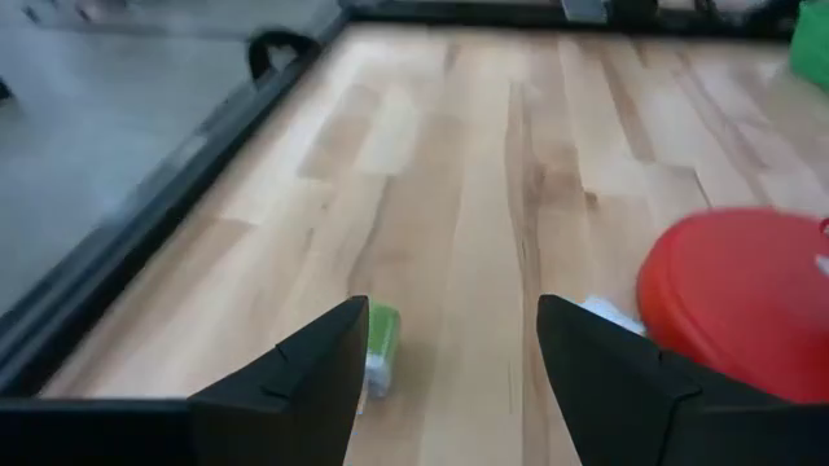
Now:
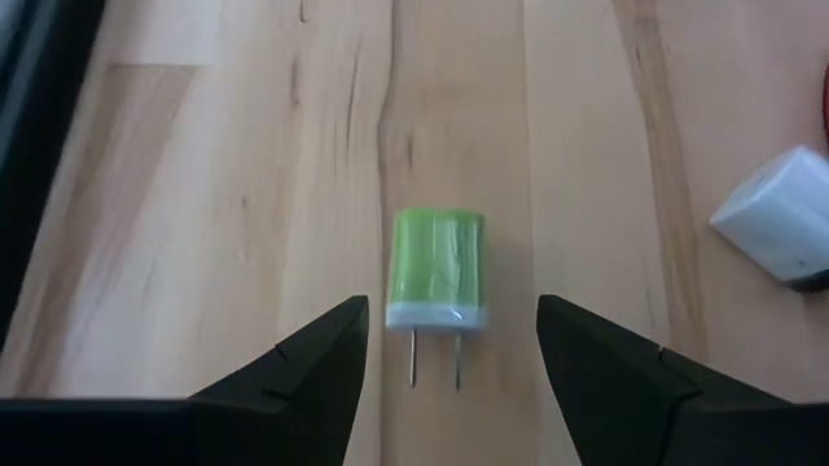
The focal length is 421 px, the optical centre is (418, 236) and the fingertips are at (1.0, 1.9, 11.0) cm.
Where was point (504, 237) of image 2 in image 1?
[419, 340]
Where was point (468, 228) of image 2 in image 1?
[386, 319]
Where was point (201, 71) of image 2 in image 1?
[254, 226]
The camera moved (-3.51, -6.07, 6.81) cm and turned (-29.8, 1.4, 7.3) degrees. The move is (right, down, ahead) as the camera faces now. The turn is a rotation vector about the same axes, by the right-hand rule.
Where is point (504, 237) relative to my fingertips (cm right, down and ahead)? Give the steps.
Match in image 1: (419, 340)
Lens distortion: small
Corrected for the turn = (419, 340) rotated by (29.8, -1.4, -7.3) degrees = (407, 116)
Disparity in y = 116 - 237 = -121 px
Pixels from centre = 116 - 236 = -120 px
Depth = (focal length * move down - pixels from centre * move ahead) / disparity = (421 * (-6.07) - (-120) * 6.81) / (-121) = (-2555.47 - (-817.2)) / (-121) = -1738.27 / (-121) = 14.4 cm
Right of the camera = (x - centre x) * depth / focal length = (504 - 418) * 14.4 / 421 = 2.9 cm
Down from the camera = (y - centre y) * depth / focal length = (237 - 236) * 14.4 / 421 = 0.0 cm
From the fingertips = (right, down, depth) - fingertips = (2.9, 0.0, 14.4) - (1.0, 1.9, 11.0) = (1.9, -1.9, 3.4) cm
Between the fingers? no
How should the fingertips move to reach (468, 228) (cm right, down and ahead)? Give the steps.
Match in image 1: (386, 319)
Lens distortion: small
Corrected for the turn = (386, 319) rotated by (29.8, -1.4, -7.3) degrees = (371, 99)
Disparity in y = 99 - 228 = -129 px
Pixels from centre = 99 - 236 = -137 px
Depth = (focal length * move down - pixels from centre * move ahead) / disparity = (421 * (-6.07) - (-137) * 6.81) / (-129) = (-2555.47 - (-932.97)) / (-129) = -1622.5 / (-129) = 12.6 cm
Right of the camera = (x - centre x) * depth / focal length = (468 - 418) * 12.6 / 421 = 1.5 cm
Down from the camera = (y - centre y) * depth / focal length = (228 - 236) * 12.6 / 421 = -0.2 cm
From the fingertips = (right, down, depth) - fingertips = (1.5, -0.2, 12.6) - (1.0, 1.9, 11.0) = (0.5, -2.1, 1.6) cm
Between the fingers? no
